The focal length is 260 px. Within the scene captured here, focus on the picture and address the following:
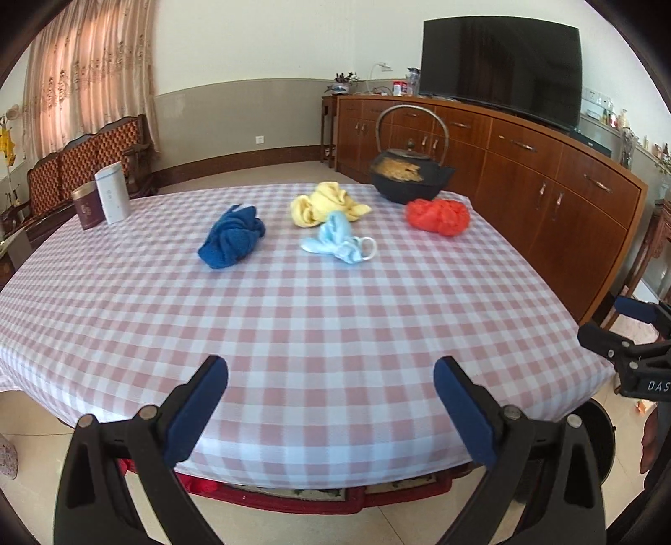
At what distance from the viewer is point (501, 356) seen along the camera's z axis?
0.614 ft

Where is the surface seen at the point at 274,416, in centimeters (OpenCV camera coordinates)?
(-3.6, 8.7, 15.3)

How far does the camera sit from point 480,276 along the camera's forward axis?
0.931 feet

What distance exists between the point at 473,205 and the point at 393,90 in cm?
129.5

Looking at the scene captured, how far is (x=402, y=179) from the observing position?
15.70 inches

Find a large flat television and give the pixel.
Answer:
(500, 67)

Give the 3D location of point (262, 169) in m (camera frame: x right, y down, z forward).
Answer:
(-0.667, -1.172, 2.351)

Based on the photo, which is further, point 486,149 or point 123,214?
point 486,149

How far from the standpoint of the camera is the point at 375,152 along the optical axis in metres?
1.686

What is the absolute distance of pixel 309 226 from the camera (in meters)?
0.357

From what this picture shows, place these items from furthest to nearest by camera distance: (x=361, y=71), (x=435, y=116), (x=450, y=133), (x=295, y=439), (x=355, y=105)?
(x=361, y=71)
(x=355, y=105)
(x=450, y=133)
(x=435, y=116)
(x=295, y=439)

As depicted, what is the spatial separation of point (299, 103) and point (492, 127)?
6.761ft

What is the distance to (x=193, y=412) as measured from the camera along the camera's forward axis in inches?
2.86

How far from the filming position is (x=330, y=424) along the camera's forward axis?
0.150 meters

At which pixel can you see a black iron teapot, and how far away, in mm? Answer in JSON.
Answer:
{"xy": [409, 178], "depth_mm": 395}

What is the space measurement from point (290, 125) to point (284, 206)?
2.438 metres

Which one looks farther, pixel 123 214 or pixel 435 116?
pixel 123 214

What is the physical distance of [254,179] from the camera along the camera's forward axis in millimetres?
2073

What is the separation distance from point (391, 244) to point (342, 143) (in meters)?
2.107
